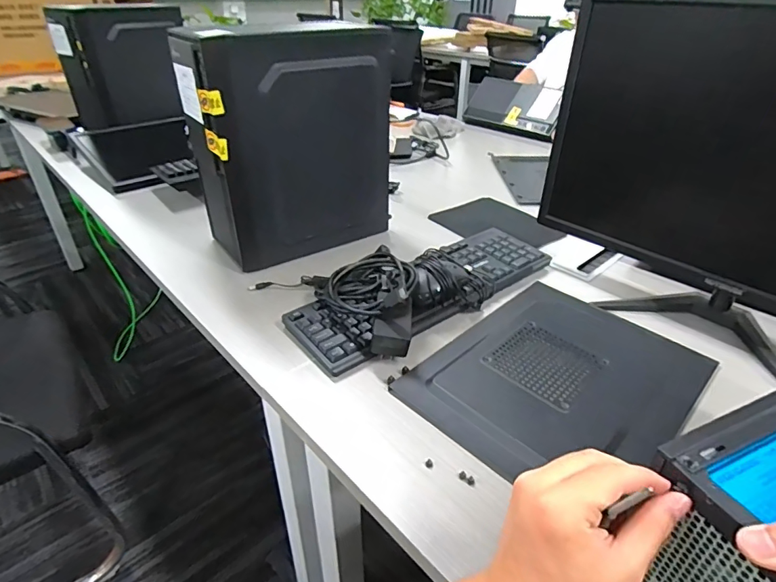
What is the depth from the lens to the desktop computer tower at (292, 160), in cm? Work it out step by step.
Edge pixels: (250, 24), (250, 272)
True size across the line of sight: about 41.9 cm
Size in pixels = 272 - 24 = 248 px
Focal length: about 460 px
Depth = focal length * true size / size in pixels = 460 * 41.9 / 248 = 77.7 cm
